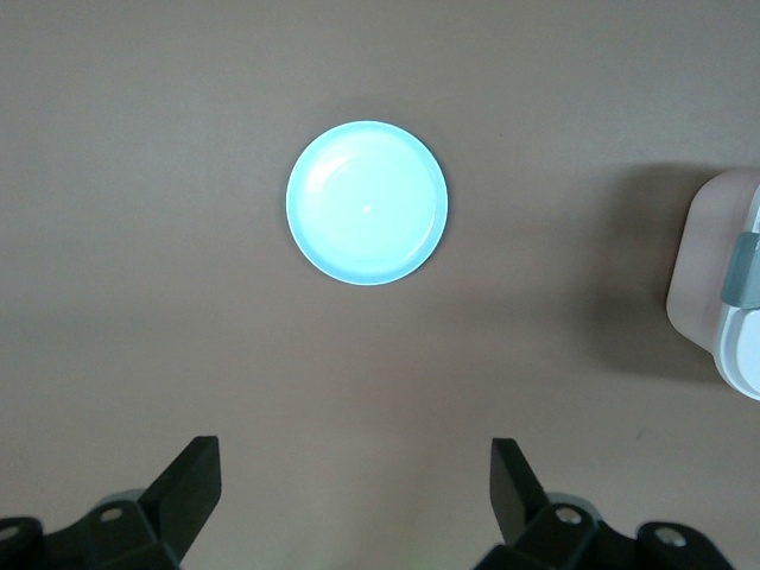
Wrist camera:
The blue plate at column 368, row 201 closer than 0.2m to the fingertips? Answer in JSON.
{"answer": false}
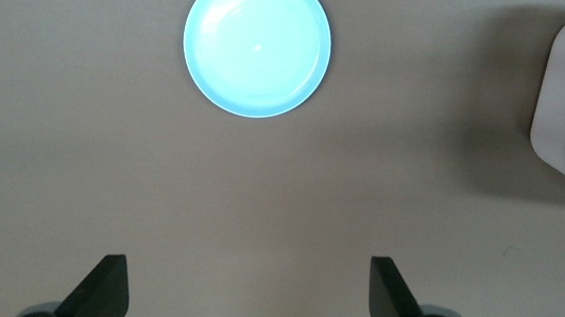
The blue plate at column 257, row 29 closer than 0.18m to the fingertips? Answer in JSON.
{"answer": false}
